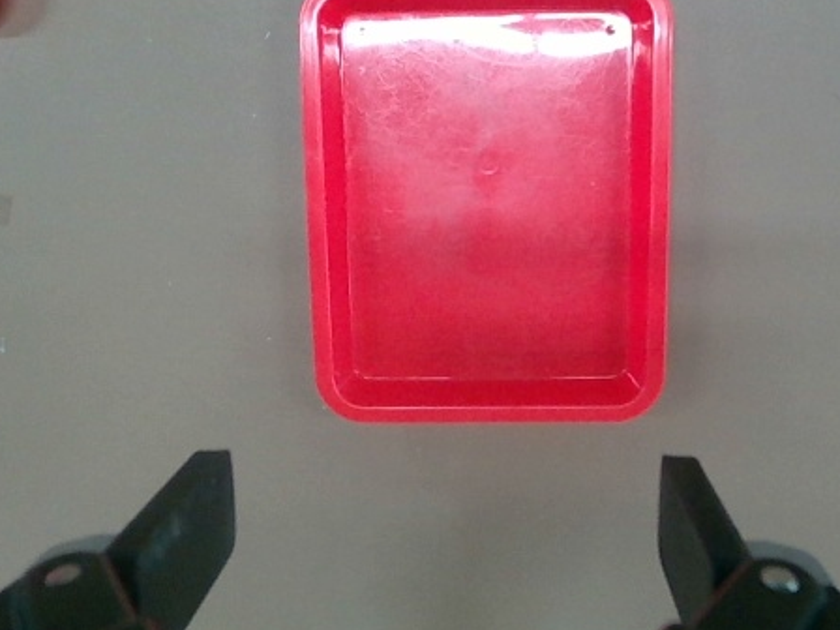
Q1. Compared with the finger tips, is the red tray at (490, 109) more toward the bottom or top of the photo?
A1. Top.

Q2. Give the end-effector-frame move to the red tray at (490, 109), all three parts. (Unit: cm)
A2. Right 0.6cm, up 8.8cm and forward 39.6cm.

